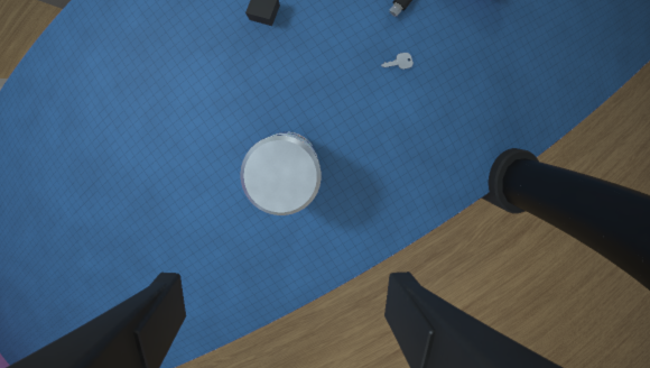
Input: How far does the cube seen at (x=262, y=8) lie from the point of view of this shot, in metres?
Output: 0.334
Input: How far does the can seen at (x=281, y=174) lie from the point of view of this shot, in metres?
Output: 0.291
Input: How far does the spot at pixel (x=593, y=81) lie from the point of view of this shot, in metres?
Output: 0.398
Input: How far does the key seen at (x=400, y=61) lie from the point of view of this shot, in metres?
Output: 0.379
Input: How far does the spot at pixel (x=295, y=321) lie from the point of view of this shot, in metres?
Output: 1.374
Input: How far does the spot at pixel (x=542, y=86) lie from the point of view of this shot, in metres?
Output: 0.397
